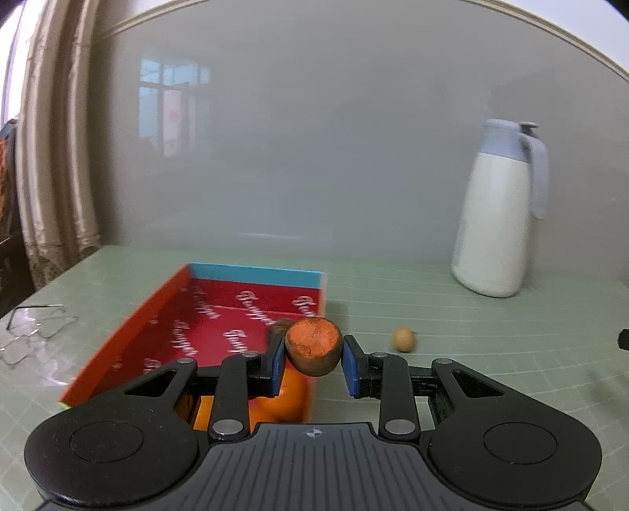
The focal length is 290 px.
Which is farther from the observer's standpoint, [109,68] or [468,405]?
[109,68]

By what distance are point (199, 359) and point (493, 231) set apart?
0.417 m

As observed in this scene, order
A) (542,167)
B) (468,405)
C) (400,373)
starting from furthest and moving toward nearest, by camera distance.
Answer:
1. (542,167)
2. (400,373)
3. (468,405)

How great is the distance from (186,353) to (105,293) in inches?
8.67

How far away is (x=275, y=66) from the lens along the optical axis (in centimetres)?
42.7

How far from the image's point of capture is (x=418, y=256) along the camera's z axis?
53.0 centimetres

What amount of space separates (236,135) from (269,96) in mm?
94

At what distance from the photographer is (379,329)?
337 millimetres

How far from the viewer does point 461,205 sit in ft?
1.578

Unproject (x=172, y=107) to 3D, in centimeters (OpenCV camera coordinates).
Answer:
(-28.5, -33.1, 47.4)

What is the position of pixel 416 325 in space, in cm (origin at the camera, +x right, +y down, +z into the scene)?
(12.7, 6.6, 34.5)

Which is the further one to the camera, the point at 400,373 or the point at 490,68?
the point at 490,68

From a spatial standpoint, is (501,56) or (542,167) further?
(501,56)

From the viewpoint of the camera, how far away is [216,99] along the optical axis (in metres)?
0.462

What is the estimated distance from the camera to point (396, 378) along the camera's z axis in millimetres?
85

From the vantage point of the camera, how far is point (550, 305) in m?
0.375

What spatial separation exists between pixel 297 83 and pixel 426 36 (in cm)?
25.4

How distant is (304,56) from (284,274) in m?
0.390

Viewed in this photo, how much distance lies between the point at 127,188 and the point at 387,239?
57.6 cm

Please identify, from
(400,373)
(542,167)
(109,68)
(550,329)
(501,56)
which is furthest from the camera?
(109,68)

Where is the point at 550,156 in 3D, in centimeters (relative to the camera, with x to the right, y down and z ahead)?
(46.6, -22.9, 40.7)

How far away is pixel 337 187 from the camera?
504 millimetres

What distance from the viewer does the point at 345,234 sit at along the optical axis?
1.755ft
